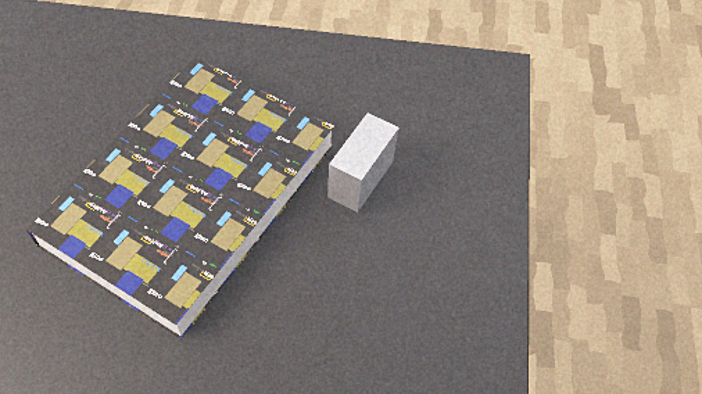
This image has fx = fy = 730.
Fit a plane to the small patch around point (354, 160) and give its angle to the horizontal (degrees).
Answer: Roughly 0°
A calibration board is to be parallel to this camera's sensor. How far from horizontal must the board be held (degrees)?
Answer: Roughly 34°
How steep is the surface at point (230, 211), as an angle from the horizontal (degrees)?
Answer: Roughly 0°
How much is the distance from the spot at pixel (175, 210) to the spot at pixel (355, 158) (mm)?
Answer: Roughly 170 millimetres
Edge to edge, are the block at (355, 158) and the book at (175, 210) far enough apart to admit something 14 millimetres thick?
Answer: Yes
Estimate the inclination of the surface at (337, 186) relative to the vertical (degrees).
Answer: Roughly 0°
